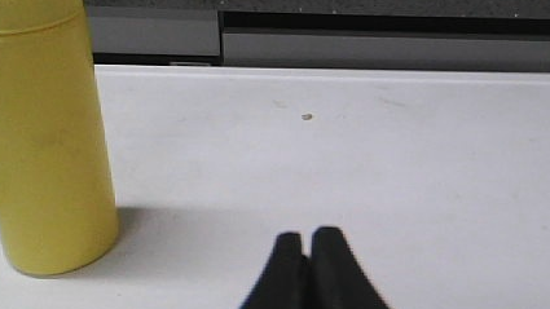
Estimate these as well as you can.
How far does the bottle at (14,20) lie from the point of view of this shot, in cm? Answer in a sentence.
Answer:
The bottle at (14,20) lies at roughly 28 cm from the camera.
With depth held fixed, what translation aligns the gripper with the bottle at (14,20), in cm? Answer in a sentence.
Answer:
Aiming the tool tip at the bottle at (14,20) without moving forward requires 13 cm left and 1 cm up.
